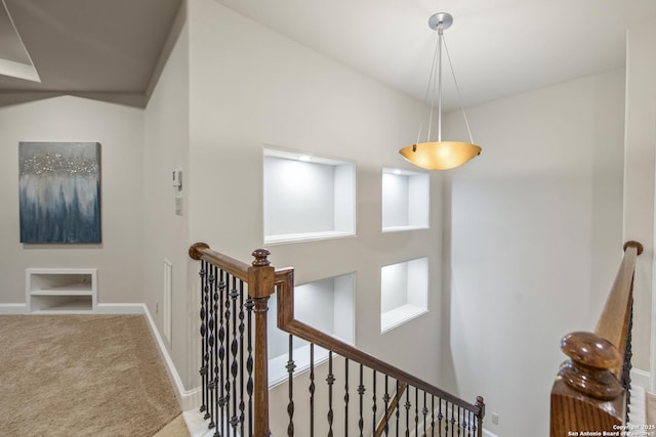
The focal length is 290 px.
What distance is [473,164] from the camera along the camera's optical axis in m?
3.93

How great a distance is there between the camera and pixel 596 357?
474mm

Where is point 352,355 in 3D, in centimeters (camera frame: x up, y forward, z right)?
(-65, 135, 11)

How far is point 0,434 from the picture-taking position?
156cm

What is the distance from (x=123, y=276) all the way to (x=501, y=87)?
5101mm

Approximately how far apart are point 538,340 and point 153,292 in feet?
14.5

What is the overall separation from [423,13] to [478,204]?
8.58 ft

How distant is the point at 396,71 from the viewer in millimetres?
3014

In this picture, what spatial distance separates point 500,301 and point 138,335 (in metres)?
4.23

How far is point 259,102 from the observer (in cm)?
221

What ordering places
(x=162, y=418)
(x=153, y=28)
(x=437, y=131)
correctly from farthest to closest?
(x=437, y=131), (x=153, y=28), (x=162, y=418)

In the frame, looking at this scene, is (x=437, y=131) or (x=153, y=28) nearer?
(x=153, y=28)

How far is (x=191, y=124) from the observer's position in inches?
73.2

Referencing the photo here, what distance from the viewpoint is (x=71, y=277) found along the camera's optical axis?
3738mm

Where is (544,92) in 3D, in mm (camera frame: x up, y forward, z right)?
(1482, 3367, 2548)

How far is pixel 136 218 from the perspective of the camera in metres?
3.58

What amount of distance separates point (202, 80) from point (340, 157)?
1.40 meters

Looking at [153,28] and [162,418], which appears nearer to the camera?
[162,418]

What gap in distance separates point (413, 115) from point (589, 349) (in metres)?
3.71

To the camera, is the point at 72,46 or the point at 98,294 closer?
the point at 72,46

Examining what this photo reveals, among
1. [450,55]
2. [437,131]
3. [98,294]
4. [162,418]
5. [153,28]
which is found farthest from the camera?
[437,131]

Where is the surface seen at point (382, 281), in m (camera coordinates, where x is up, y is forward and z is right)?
(-0.89, 3.99, 0.76)

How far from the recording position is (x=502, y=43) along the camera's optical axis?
2492 mm
